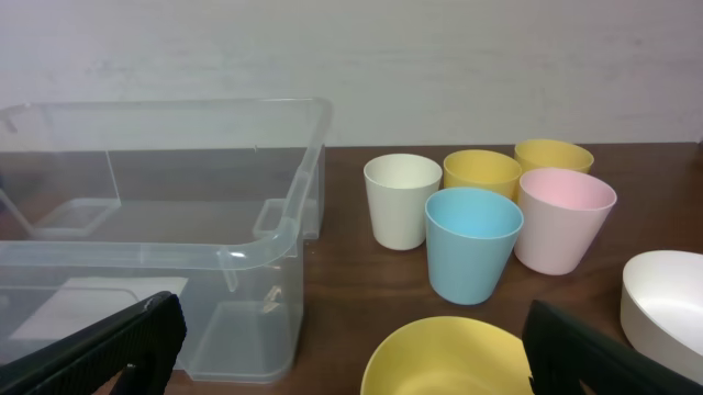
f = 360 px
yellow bowl visible = yes
